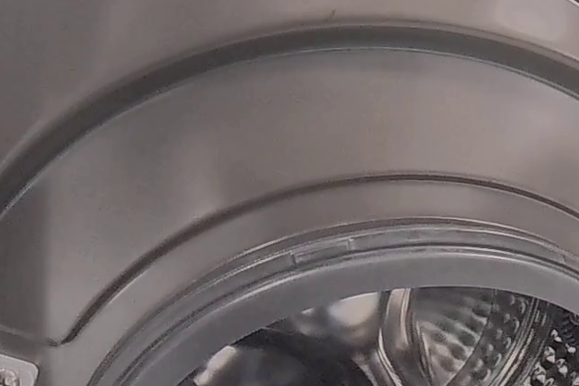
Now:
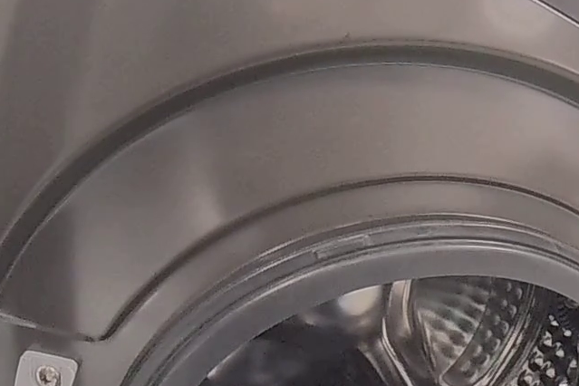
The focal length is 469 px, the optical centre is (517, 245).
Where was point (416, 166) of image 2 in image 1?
[408, 163]
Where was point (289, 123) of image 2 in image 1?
[267, 110]
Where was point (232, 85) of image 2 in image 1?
[205, 66]
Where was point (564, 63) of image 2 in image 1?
[576, 54]
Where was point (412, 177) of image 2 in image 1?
[404, 175]
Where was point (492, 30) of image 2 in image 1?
[496, 13]
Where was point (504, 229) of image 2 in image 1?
[505, 236]
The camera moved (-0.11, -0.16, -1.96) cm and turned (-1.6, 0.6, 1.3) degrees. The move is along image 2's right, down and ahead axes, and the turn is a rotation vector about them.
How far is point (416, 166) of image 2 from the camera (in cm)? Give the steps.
In image 1: (408, 163)
Lens distortion: small
With the camera's turn undone = (408, 163) rotated by (1.6, -0.6, -1.3) degrees = (400, 152)
Disparity in x = 400 - 416 = -16 px
Pixels from centre = 400 - 517 = -117 px
Depth = (focal length * move right - pixels from centre * move ahead) / disparity = (469 * (-0.11) - (-117) * (-1.96)) / (-16) = (-51.59 - 229.32) / (-16) = -280.91 / (-16) = 17.6 cm
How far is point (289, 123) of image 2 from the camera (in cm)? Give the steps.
In image 1: (267, 110)
Lens distortion: too large to triangulate
Depth by eye ~ 14.9 cm
